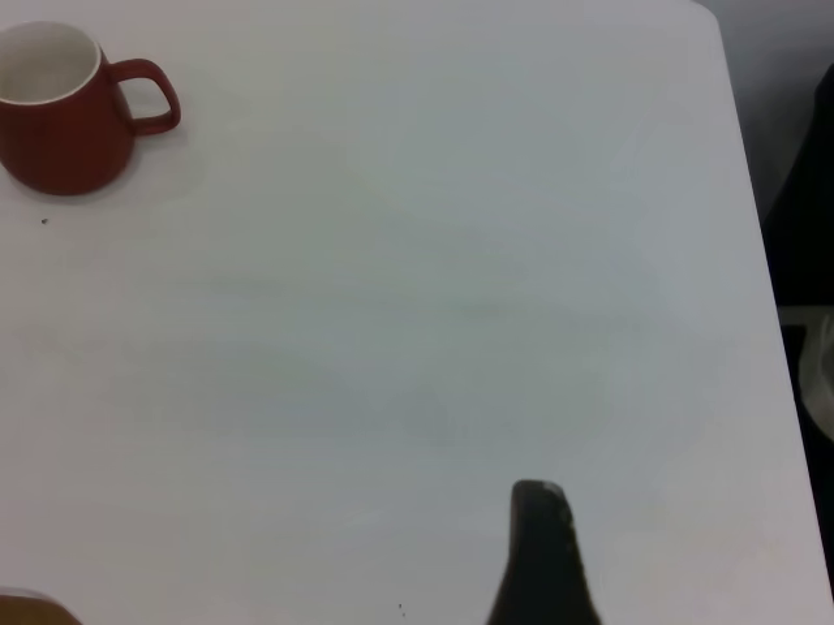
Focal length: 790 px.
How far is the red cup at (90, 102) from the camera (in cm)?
52.0
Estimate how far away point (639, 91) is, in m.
0.648
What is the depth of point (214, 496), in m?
0.461
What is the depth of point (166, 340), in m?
0.510
